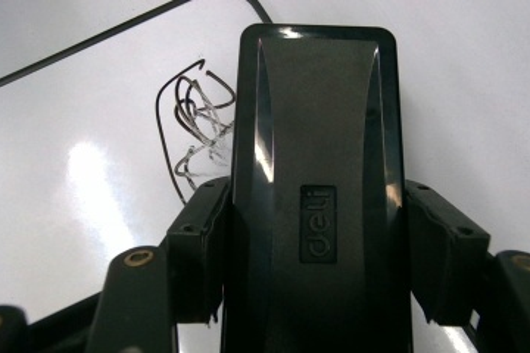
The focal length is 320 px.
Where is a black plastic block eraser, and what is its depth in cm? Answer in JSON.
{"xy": [312, 199], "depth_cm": 7.7}
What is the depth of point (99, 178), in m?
0.119
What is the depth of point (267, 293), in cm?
7.2
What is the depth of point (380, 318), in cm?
7.1
